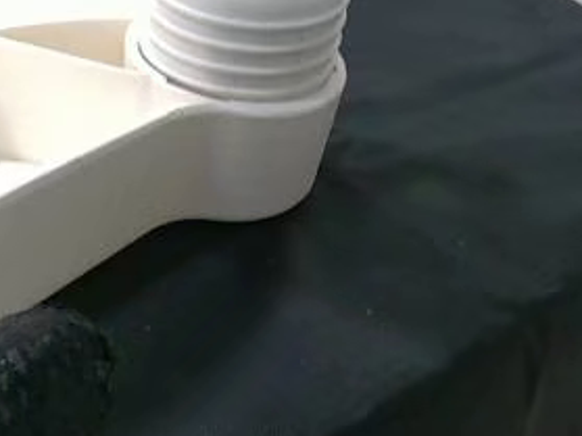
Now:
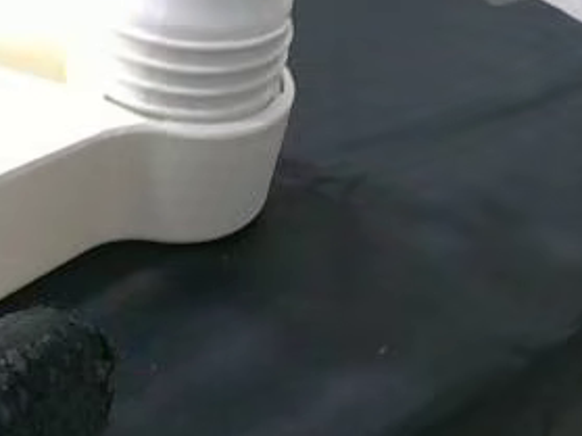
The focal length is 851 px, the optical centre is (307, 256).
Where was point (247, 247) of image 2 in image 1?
[291, 223]
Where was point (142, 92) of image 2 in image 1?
[207, 73]
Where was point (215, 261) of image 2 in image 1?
[269, 237]
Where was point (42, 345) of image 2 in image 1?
on the gripper
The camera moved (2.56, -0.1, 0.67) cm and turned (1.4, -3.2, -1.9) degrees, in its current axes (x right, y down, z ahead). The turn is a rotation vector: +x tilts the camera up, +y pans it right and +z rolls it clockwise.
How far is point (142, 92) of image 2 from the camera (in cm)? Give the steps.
In image 1: (207, 73)
Lens distortion: small
Corrected for the turn = (207, 73) rotated by (-1.4, 3.2, 1.9) degrees = (261, 93)
Parallax in x = 261 − 142 = 119 px
Pixels from centre = 261 − 307 = -46 px
Depth = (focal length × move right − pixels from centre × move ahead) ÷ parallax = (851 × 2.56 − (-46) × 0.67) ÷ 119 = (2178.56 − (-30.82)) ÷ 119 = 2209.38 ÷ 119 = 18.6 cm
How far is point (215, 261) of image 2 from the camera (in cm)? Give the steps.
In image 1: (269, 237)
Lens distortion: small
Corrected for the turn = (269, 237) rotated by (-1.4, 3.2, 1.9) degrees = (317, 257)
Parallax in x = 317 − 215 = 102 px
Pixels from centre = 317 − 307 = 10 px
Depth = (focal length × move right − pixels from centre × move ahead) ÷ parallax = (851 × 2.56 − 10 × 0.67) ÷ 102 = (2178.56 − 6.7) ÷ 102 = 2171.86 ÷ 102 = 21.3 cm
